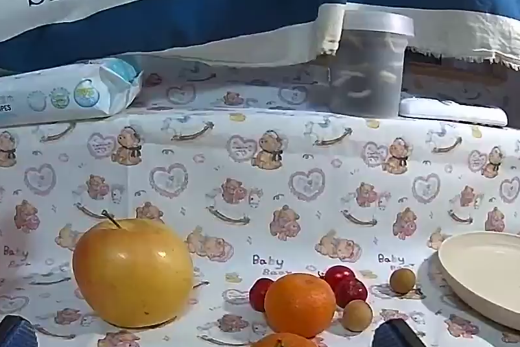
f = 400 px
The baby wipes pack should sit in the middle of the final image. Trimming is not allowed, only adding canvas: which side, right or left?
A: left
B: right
A

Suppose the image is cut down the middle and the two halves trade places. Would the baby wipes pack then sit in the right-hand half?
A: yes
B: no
A

